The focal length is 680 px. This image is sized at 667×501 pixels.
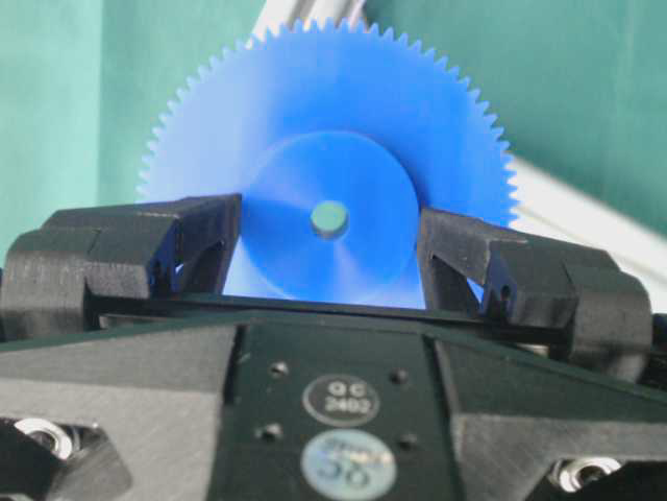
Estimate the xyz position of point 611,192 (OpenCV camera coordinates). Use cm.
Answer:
(13.6, -3.3, 32.7)

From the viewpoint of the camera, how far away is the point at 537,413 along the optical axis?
0.283 ft

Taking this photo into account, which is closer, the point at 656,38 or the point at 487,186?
the point at 487,186

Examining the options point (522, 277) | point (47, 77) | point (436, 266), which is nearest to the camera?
point (522, 277)

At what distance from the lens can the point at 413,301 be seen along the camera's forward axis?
180 millimetres

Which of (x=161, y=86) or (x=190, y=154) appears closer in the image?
(x=190, y=154)

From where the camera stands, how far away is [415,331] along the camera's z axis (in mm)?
100

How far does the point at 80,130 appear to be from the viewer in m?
0.31

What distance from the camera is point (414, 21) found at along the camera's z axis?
1.007 feet

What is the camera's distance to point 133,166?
1.021 ft

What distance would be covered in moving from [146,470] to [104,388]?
0.01 metres

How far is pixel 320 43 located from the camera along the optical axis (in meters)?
0.17

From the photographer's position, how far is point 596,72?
317 mm

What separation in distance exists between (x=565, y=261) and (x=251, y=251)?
0.08 meters

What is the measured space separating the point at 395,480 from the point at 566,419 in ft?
0.09

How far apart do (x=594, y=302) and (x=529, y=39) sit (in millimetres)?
229

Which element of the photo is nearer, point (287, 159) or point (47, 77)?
point (287, 159)

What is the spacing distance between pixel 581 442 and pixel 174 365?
5.3 cm

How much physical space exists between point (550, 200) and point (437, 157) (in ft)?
0.49

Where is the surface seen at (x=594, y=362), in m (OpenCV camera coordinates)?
(0.046, 0.018, 0.117)

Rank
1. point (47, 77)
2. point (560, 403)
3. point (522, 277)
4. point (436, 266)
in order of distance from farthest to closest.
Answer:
point (47, 77) > point (436, 266) > point (522, 277) > point (560, 403)

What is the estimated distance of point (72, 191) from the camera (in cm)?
31.4

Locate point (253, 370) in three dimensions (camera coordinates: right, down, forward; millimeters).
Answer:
(-10, 14, 89)
